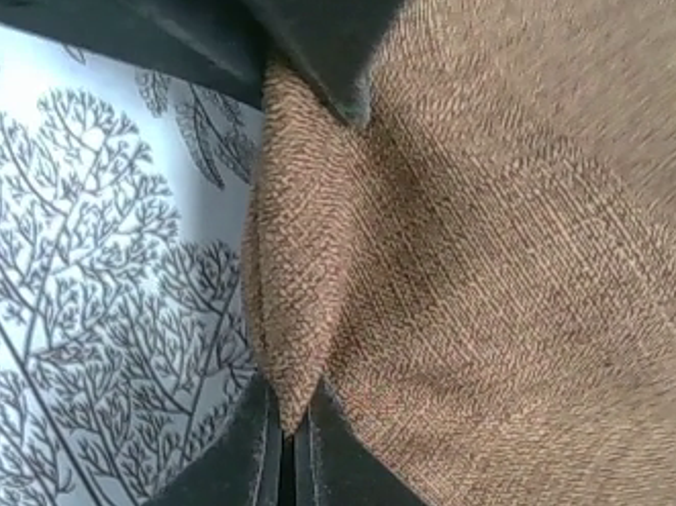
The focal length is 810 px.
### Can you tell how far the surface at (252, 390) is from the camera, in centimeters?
Maybe 13.2 cm.

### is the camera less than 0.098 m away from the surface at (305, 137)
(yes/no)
no

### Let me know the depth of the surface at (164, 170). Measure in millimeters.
The camera is 153 mm from the surface at (164, 170).

